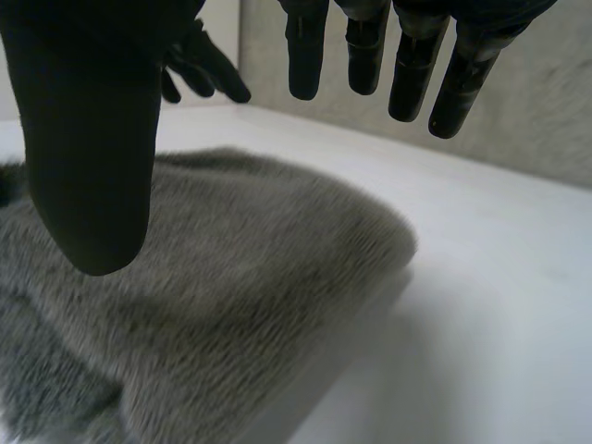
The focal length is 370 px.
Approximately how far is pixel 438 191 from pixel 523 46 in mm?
279

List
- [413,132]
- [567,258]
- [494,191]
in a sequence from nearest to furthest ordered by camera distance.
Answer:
[567,258]
[494,191]
[413,132]

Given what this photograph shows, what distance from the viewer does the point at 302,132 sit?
712 millimetres

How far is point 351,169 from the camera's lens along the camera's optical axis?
52.6 centimetres

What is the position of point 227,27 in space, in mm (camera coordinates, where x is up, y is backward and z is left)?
(452, -854, 155)

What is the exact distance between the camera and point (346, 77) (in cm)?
74.4

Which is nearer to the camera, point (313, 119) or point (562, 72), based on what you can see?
point (562, 72)

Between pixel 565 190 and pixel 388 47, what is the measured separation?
0.383 m

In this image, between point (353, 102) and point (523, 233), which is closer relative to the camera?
point (523, 233)

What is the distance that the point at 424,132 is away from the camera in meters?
0.671

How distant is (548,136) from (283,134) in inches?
16.98

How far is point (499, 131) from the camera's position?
592mm

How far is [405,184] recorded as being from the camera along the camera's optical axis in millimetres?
487

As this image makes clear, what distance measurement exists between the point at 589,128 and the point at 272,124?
20.71 inches

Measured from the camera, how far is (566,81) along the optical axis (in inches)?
20.46

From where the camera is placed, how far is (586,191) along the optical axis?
20.95 inches

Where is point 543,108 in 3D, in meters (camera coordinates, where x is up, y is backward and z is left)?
(0.167, -0.546, -0.379)

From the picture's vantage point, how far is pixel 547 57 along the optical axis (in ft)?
1.726

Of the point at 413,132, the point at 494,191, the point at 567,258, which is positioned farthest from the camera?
the point at 413,132

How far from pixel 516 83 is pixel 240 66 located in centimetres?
62.7

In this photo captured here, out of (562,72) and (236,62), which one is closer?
(562,72)

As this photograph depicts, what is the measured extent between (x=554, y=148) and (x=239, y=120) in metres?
0.555

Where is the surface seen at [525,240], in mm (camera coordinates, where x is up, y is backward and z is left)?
(-22, -371, -239)
